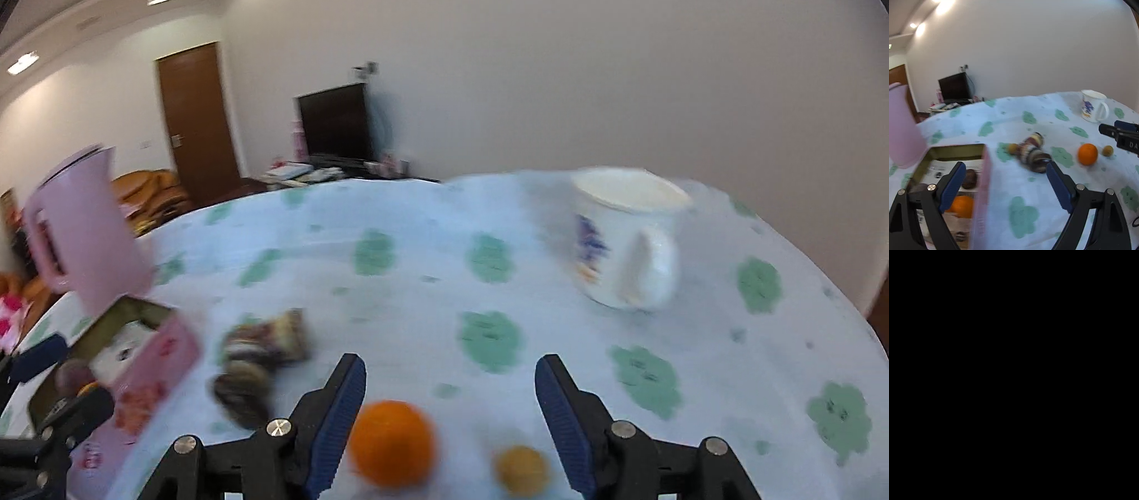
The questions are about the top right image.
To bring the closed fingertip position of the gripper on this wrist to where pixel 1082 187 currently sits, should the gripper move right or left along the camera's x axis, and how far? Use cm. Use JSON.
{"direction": "right", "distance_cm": 6.0}

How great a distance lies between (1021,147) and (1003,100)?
23.3 cm

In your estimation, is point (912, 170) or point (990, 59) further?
point (990, 59)

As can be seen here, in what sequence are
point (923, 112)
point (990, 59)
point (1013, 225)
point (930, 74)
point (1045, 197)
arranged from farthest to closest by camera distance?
point (923, 112) → point (930, 74) → point (990, 59) → point (1045, 197) → point (1013, 225)

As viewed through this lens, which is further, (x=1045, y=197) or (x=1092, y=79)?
(x=1092, y=79)

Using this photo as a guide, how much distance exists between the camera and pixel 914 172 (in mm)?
152

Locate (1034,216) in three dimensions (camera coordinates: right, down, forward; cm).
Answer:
(3.2, 13.1, 13.1)

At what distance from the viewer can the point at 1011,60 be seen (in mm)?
1286

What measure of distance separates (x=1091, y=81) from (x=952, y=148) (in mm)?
1369

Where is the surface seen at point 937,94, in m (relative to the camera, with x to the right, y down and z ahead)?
(-1.602, -0.685, 2.038)

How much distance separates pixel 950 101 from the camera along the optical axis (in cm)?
188.5

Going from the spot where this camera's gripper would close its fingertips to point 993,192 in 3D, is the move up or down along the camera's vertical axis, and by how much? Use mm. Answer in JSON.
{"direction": "down", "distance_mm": 72}

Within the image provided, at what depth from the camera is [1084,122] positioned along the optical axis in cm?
35.6

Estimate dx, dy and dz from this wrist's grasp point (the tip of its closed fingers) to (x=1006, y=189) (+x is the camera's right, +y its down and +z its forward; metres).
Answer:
(-0.003, 0.067, 0.051)

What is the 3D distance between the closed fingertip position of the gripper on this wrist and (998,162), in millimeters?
117

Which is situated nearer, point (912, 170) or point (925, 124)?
point (912, 170)

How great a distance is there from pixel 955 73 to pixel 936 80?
73.7cm

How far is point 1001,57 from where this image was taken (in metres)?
1.308

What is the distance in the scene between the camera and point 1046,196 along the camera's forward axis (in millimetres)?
159

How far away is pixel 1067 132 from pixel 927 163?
36.9cm

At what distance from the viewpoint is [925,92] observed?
2.375m

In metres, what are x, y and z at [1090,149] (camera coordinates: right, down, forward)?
(0.153, 0.047, 0.194)

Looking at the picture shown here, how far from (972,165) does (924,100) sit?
11.286ft

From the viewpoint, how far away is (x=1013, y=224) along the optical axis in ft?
0.398

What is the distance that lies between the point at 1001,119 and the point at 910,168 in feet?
1.073

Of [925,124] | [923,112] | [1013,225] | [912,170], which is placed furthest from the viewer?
[923,112]

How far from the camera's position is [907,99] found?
266.4 cm
